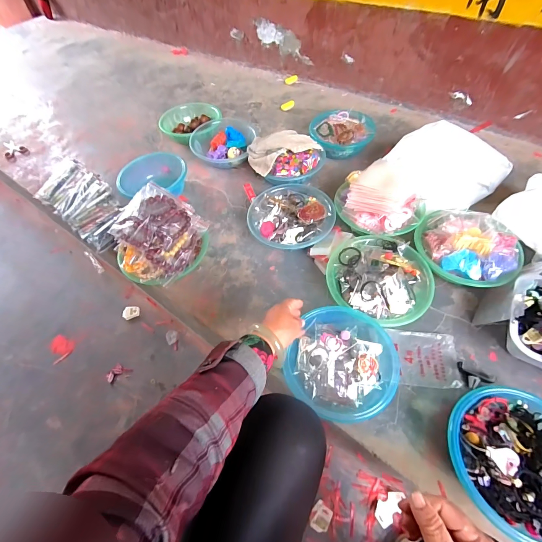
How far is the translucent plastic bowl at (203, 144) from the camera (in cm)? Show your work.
Opposite edges: (190, 136), (256, 136)
Physical span ≈ 23.8 cm
Span in the image = 256 − 190 = 66 px
Focal length ≈ 300 px
Distance = focal length × physical span ÷ span in the image = 300 × 23.8 ÷ 66 = 108.2 cm
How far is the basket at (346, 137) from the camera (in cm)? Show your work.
Opposite edges: (308, 134), (375, 134)
Physical span ≈ 24.0 cm
Span in the image = 375 − 308 = 67 px
Distance = focal length × physical span ÷ span in the image = 300 × 24.0 ÷ 67 = 107.5 cm
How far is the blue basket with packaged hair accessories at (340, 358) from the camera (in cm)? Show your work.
Opposite edges: (281, 367), (400, 367)
Physical span ≈ 24.8 cm
Span in the image = 400 − 281 = 119 px
Distance = focal length × physical span ÷ span in the image = 300 × 24.8 ÷ 119 = 62.5 cm
